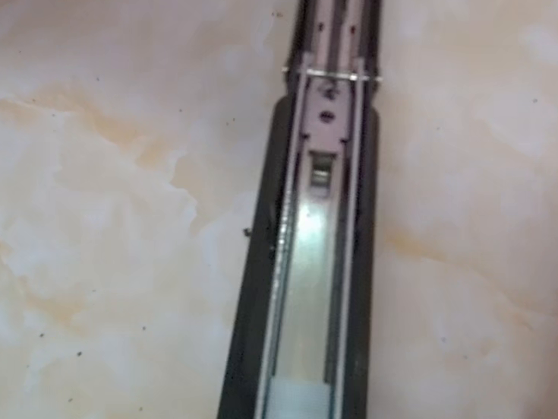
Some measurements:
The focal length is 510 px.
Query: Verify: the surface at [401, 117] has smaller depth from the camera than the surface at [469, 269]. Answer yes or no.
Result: No
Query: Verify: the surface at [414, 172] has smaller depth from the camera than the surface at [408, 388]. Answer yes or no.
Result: No
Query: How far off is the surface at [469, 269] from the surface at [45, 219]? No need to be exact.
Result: Around 120 millimetres
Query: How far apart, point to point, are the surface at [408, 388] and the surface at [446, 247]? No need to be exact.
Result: Around 39 millimetres
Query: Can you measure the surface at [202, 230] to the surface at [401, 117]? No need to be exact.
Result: Around 70 millimetres
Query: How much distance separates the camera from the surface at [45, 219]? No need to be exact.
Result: Around 147 millimetres
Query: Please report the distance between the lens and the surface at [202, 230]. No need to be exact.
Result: Around 145 millimetres
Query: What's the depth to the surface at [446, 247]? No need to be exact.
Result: Around 142 millimetres
